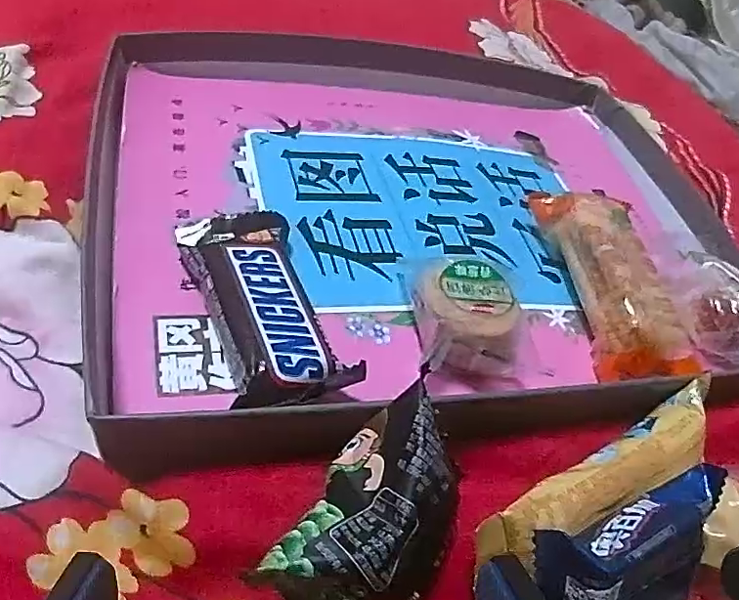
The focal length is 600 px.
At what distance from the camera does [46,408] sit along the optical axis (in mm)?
161

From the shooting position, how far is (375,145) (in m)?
0.293

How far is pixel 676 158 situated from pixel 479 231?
0.234 metres

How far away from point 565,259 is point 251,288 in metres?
0.140

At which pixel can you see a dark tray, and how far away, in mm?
(275, 435), 149 mm

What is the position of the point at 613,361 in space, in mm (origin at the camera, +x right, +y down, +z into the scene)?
(94, 20, 218)

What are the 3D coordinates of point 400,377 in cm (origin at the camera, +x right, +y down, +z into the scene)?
(1.0, 2.6, 19.9)

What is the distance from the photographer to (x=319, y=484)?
0.509 feet

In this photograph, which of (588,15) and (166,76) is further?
(588,15)

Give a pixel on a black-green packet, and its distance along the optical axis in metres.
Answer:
[372, 518], 0.130 metres

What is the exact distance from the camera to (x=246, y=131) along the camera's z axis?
0.276 m

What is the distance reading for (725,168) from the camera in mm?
401

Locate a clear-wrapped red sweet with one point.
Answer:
(724,313)

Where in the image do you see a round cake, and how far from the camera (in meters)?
(475, 313), 0.193 meters

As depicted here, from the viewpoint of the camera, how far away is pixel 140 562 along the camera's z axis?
133 mm

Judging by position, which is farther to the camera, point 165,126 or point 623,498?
point 165,126

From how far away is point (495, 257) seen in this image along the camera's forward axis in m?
0.255

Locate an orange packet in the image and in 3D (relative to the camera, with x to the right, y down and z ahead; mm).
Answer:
(617,283), at (98, -9, 225)

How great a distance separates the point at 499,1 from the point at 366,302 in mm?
496

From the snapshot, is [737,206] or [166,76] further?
[737,206]

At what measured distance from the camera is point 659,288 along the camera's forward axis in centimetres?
23.4

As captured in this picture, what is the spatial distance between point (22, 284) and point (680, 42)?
1588 mm
